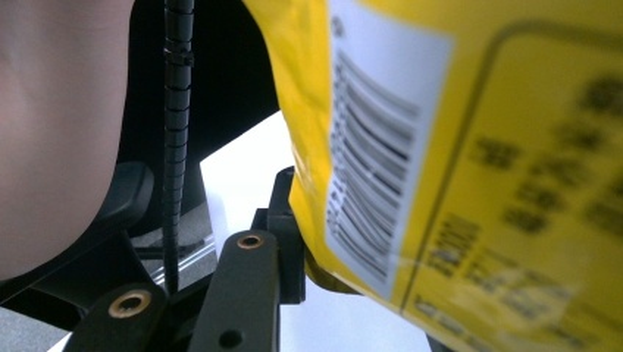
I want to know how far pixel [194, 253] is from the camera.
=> Pixel [194, 253] sits 1300mm from the camera.
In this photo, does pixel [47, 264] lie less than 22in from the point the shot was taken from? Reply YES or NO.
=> YES.
